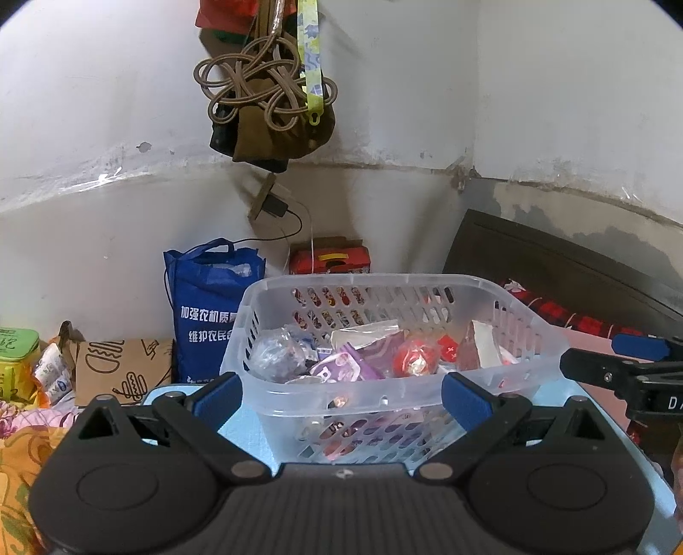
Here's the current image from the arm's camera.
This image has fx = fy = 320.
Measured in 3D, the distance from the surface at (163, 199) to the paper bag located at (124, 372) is 48 centimetres.
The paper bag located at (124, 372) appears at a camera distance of 72 centimetres.
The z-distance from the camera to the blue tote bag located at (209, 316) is 74 centimetres.
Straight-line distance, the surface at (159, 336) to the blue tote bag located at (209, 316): 24 centimetres.
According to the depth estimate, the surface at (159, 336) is 84 centimetres from the camera.
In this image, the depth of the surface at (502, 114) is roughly 99 centimetres.
